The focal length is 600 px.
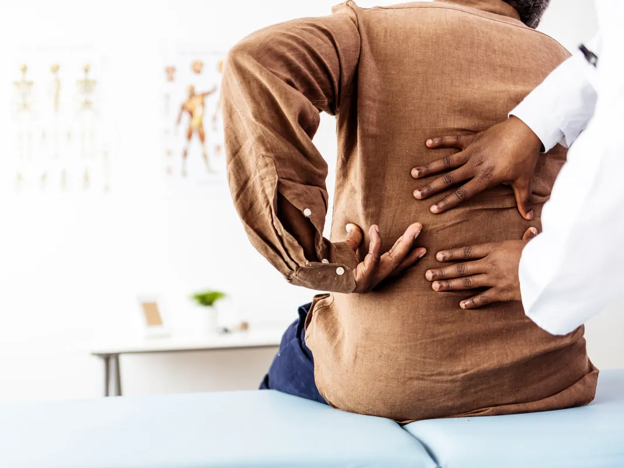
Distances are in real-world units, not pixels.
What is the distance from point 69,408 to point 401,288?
62 centimetres

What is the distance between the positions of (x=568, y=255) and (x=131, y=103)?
2856 millimetres

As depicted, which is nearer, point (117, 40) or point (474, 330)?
point (474, 330)

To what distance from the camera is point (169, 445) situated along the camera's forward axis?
80 centimetres

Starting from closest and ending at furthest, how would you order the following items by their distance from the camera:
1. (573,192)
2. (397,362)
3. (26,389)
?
(573,192) → (397,362) → (26,389)

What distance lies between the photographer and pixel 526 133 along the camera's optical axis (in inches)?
37.2

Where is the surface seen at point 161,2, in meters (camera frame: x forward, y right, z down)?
(3.10, -0.78, -1.21)

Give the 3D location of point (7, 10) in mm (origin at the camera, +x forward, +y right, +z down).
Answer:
(3047, -1558, -1144)

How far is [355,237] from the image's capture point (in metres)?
0.94

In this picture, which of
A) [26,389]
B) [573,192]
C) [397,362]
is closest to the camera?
[573,192]

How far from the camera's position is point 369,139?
3.04ft

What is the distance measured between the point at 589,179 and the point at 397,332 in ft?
1.37

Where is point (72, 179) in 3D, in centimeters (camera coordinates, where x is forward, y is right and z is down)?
(308, -123, -28)

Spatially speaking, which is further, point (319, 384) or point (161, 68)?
point (161, 68)

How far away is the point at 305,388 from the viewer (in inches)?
45.2

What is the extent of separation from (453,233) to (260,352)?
7.66ft

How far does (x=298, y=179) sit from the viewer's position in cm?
84

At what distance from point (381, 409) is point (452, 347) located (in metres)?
0.16

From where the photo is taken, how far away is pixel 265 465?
2.47 feet

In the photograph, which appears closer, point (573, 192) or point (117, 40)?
point (573, 192)

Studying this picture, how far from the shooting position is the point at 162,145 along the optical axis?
3.13 metres

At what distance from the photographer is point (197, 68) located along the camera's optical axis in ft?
10.3

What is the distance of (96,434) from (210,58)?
2611 millimetres
